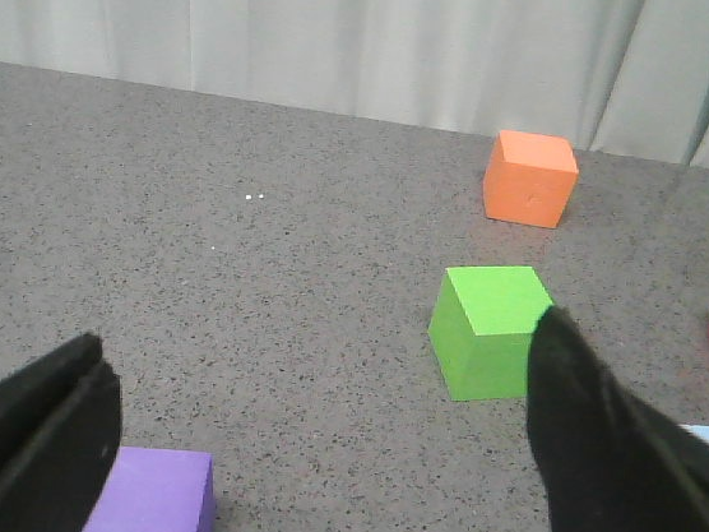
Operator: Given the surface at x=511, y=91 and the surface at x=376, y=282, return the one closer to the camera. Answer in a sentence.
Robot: Of the two, the surface at x=511, y=91 and the surface at x=376, y=282, the one nearest the camera is the surface at x=376, y=282.
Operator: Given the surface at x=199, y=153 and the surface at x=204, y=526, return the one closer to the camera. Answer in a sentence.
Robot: Of the two, the surface at x=199, y=153 and the surface at x=204, y=526, the one nearest the camera is the surface at x=204, y=526.
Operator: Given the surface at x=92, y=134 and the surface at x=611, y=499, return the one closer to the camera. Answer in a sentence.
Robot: Of the two, the surface at x=92, y=134 and the surface at x=611, y=499, the one nearest the camera is the surface at x=611, y=499.
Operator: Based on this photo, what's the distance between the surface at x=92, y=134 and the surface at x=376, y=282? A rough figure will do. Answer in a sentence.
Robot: The distance separating the surface at x=92, y=134 and the surface at x=376, y=282 is roughly 32 cm.
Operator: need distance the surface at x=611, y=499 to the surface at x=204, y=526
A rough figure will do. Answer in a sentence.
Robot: A string stretched from the surface at x=611, y=499 to the surface at x=204, y=526 would measure 24 cm.
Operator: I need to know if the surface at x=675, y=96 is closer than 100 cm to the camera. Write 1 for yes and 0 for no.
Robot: 1
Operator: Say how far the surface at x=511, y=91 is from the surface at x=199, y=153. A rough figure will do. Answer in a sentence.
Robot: The 3D distance between the surface at x=511, y=91 and the surface at x=199, y=153 comes to 33 cm.
